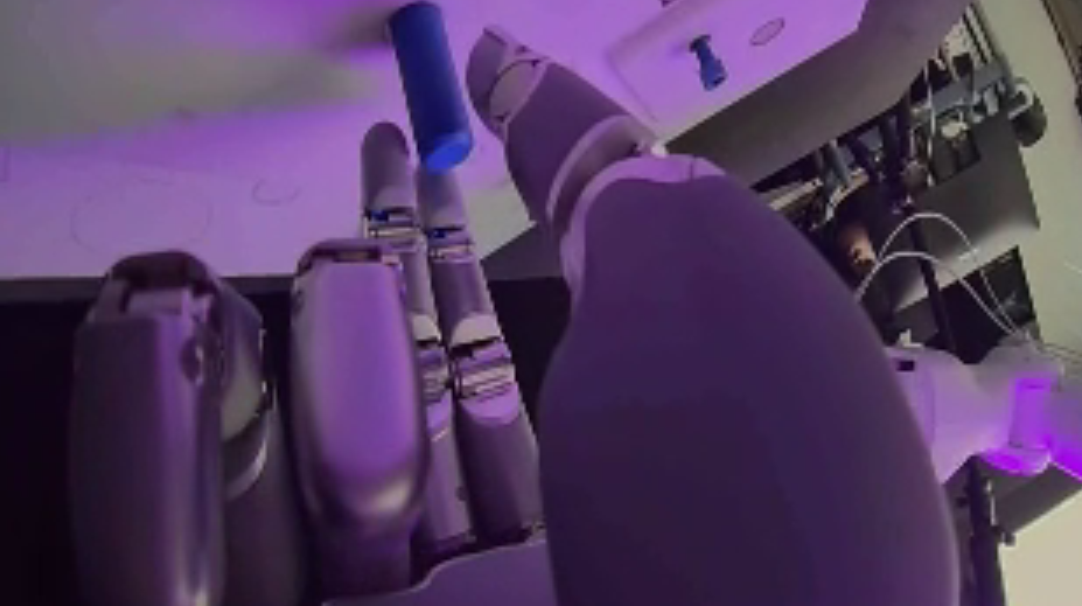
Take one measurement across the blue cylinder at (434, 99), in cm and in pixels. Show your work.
Physical span: about 4.2 cm
Opposite edges: (412, 6), (451, 166)
Span in pixels = sqrt((451 - 412)^2 + (166 - 6)^2) = 165 px
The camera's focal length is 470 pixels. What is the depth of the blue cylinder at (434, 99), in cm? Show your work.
Depth = focal length * physical span / span in pixels = 470 * 4.2 / 165 = 12.0 cm
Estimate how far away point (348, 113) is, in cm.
16.8
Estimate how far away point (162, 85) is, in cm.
10.9
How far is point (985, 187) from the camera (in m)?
1.141
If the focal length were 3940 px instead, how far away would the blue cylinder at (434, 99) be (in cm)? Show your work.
Depth = focal length * physical span / span in pixels = 3940 * 4.2 / 165 = 100.3 cm
